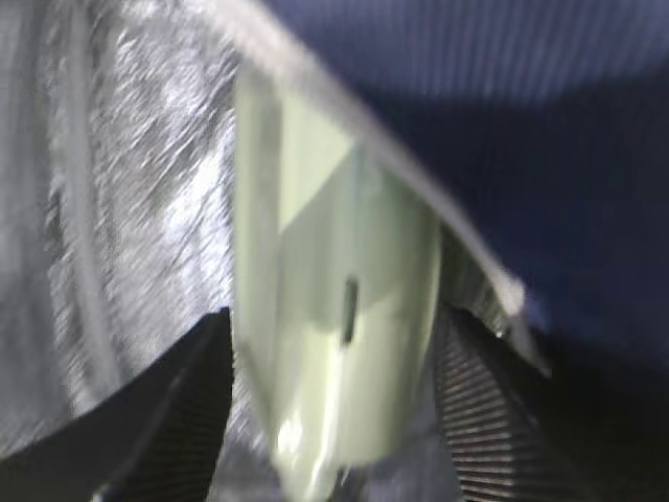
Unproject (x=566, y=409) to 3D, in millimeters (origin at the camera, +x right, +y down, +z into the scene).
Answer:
(34, 26, 77)

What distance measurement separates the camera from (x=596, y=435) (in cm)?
7.0

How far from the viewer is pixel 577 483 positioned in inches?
2.28

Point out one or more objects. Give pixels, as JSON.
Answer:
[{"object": "pale green lunch box", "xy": [335, 345]}]

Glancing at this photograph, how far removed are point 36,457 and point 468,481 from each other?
7.4 cm

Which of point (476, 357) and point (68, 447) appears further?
point (476, 357)

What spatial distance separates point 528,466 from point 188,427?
2.13 inches

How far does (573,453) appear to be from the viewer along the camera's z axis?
65 millimetres

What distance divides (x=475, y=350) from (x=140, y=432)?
0.057 meters

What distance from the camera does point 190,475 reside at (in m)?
0.089

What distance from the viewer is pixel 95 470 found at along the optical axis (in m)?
0.061

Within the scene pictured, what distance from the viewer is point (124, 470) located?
0.061 metres

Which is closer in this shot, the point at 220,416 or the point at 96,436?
the point at 96,436

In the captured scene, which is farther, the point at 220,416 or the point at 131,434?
the point at 220,416

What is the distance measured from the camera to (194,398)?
0.298 feet

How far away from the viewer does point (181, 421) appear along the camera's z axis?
8.4 cm

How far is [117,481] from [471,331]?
0.221 ft

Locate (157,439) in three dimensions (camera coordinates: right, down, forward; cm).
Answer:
(-2.5, 2.9, 7.2)
